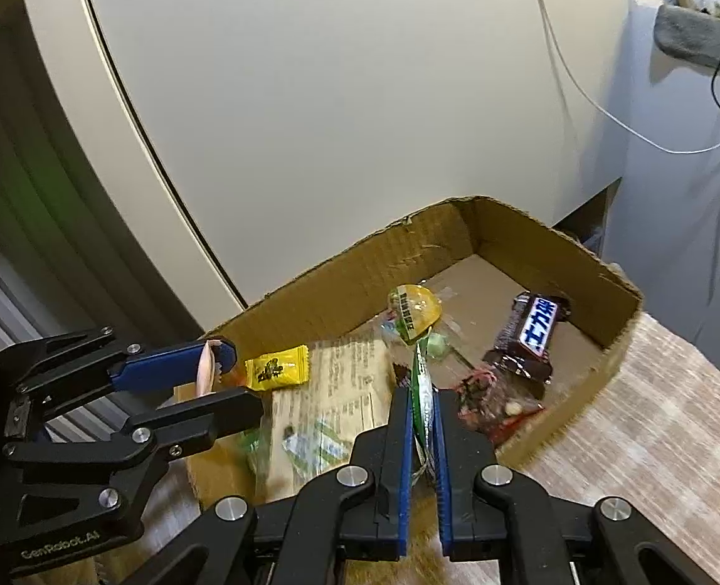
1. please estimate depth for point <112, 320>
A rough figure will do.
Maybe 15 inches.
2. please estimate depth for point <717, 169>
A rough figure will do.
Maybe 14 inches.
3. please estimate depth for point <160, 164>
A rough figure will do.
Maybe 9 inches.
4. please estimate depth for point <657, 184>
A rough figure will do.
Maybe 19 inches.
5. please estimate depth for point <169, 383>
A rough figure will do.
Maybe 6 inches.
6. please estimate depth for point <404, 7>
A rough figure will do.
Maybe 10 inches.
